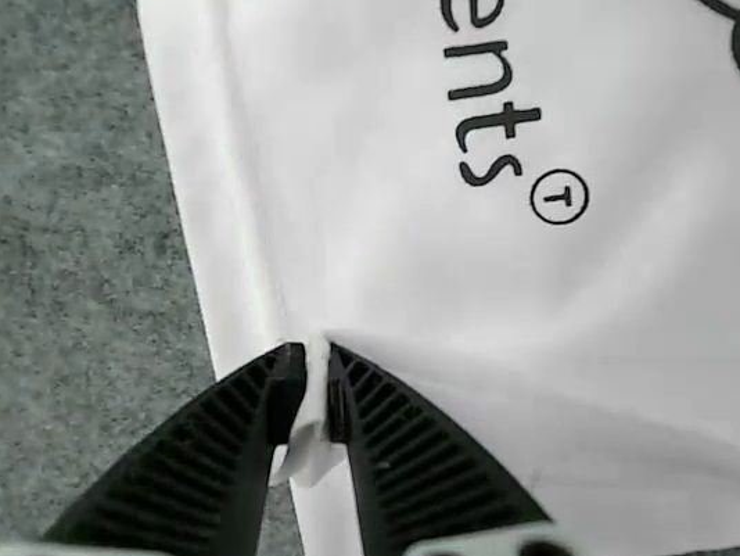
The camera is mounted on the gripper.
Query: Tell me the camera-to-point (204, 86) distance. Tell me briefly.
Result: The depth of point (204, 86) is 14 cm.
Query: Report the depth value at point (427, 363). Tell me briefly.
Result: The camera sees point (427, 363) at a depth of 14 cm.
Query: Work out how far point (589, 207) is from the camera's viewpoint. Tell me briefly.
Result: In this image, the depth of point (589, 207) is roughly 13 cm.
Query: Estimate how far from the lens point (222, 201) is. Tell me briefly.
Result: From the lens, point (222, 201) is about 14 cm away.
